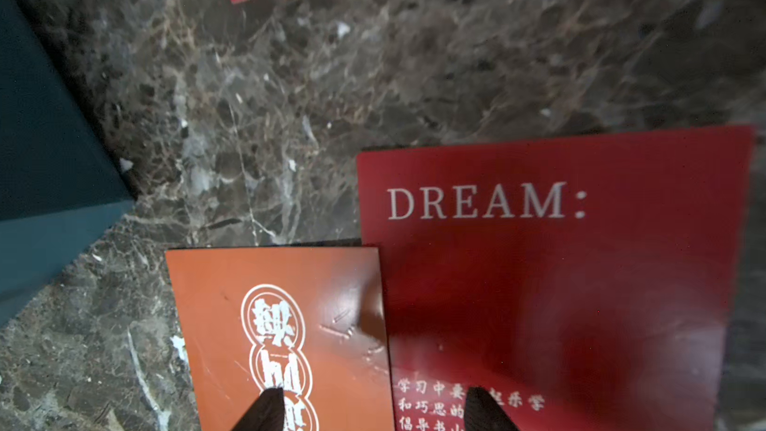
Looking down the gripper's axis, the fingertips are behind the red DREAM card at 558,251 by 0.02 m.
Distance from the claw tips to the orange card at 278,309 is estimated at 0.05 m.
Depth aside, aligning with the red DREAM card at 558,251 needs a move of 0.06 m right and 0.04 m up.
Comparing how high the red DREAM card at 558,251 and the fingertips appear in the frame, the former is higher.
